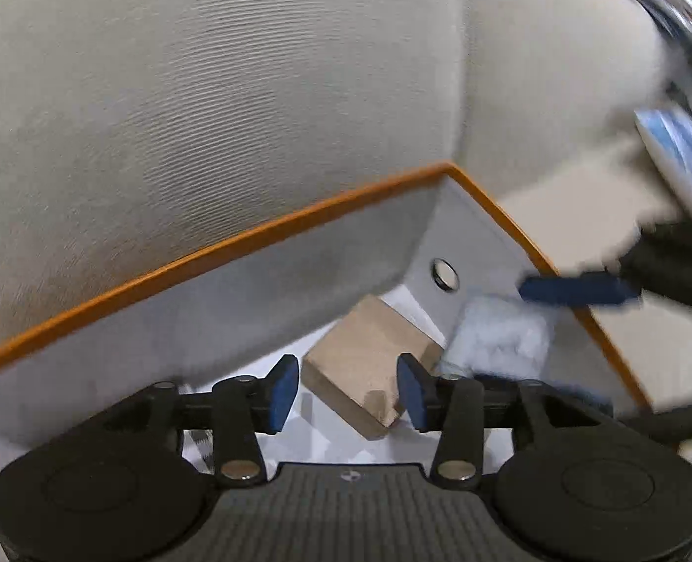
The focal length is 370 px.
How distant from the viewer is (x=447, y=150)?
235mm

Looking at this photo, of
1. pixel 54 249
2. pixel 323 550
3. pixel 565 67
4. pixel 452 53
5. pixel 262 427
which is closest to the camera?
pixel 323 550

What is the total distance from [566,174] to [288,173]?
357mm

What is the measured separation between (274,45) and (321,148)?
0.192ft

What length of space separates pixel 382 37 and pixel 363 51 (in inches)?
0.56

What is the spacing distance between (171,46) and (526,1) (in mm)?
250

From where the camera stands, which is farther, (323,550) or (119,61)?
(119,61)

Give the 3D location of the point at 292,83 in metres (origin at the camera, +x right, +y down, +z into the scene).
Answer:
(-0.024, -0.088, 0.147)

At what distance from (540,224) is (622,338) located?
13.3 centimetres

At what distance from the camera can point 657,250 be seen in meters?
0.074

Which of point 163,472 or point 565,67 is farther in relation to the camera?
point 565,67

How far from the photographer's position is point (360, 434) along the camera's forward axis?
20.0cm

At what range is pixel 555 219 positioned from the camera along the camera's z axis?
0.316 m

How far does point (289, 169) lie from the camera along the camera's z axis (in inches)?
6.76

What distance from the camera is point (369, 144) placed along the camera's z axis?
7.51 inches

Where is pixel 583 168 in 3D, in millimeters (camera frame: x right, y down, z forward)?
(298, -141, 377)

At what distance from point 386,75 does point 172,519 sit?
0.200m

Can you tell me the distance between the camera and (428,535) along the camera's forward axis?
4.5 cm

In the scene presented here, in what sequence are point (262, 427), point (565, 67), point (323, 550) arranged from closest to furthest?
point (323, 550)
point (262, 427)
point (565, 67)

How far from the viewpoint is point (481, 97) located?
225 millimetres

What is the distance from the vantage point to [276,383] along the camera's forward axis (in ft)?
0.335

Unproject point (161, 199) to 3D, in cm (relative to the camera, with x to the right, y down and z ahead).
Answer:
(-7.9, -3.4, 14.1)
